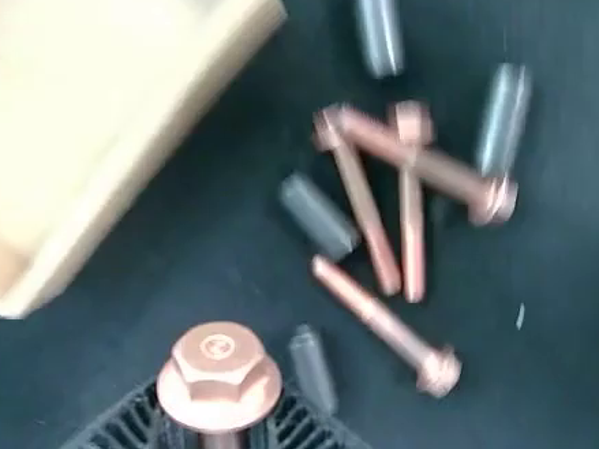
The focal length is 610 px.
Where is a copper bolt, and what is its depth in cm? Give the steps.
Position in the image: (438, 366)
Opposite edges: (347, 274), (452, 387)
Apparent span = sqrt((452 - 347)^2 + (387 - 274)^2) = 154 px
Actual span ≈ 6.6 cm
Distance from the camera = focal length * actual span / apparent span = 610 * 6.6 / 154 = 26.1 cm
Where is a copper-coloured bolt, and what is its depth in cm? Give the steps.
Position in the image: (329, 138)
Opposite edges: (321, 112), (399, 289)
Apparent span = sqrt((399 - 321)^2 + (289 - 112)^2) = 193 px
Actual span ≈ 7.8 cm
Distance from the camera = focal length * actual span / apparent span = 610 * 7.8 / 193 = 24.7 cm
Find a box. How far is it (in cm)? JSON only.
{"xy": [17, 109], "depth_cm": 25.7}
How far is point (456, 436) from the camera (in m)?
0.27
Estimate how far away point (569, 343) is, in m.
0.26
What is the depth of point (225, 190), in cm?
25.6
